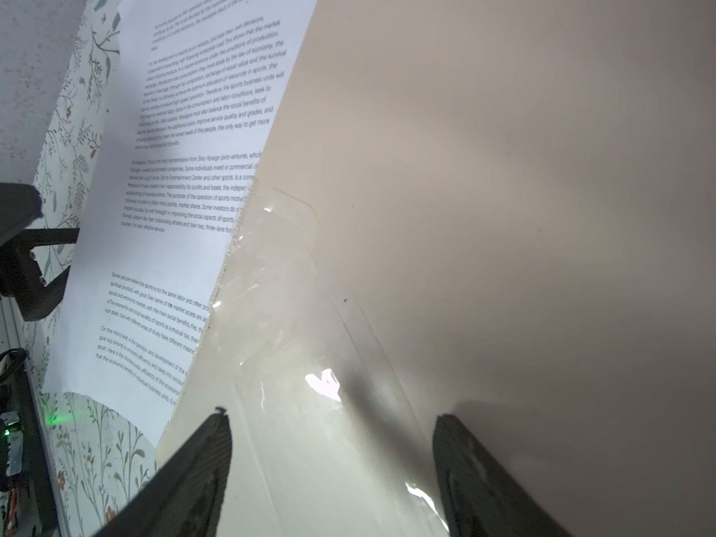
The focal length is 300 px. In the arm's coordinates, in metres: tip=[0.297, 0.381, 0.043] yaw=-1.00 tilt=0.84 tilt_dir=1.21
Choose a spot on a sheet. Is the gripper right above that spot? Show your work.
Sheet: at (208, 57)
Spot straight below the gripper: (361, 413)
Gap right in the picture ≈ -0.100 m
Gap up in the picture ≈ 0.187 m
Picture right, in the arm's axes = (cos(yaw), sin(yaw)) = (cos(-1.00), sin(-1.00)) = (0.540, -0.841)
Picture up, in the arm's axes = (-sin(yaw), cos(yaw)) = (0.841, 0.540)
Move = gap right × picture right + gap up × picture up = -0.100 × (0.540, -0.841) + 0.187 × (0.841, 0.540) = (0.103, 0.185) m
New position = tip + move = (0.297, 0.381) + (0.103, 0.185) = (0.400, 0.566) m
Length of the move = √(0.103² + 0.185²) = 0.212 m
Lined up (within 0.02 m)? 0.212 ≥ 0.02, so no
